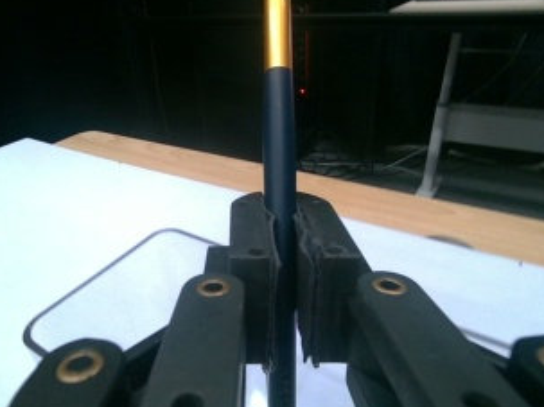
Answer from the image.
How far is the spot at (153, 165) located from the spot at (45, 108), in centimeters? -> 92.8cm
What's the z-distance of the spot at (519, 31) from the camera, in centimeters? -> 82.9cm
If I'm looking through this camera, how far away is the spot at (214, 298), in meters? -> 0.066m
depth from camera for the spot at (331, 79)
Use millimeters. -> 1873mm
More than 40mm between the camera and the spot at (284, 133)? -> yes
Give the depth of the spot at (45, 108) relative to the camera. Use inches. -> 46.2in
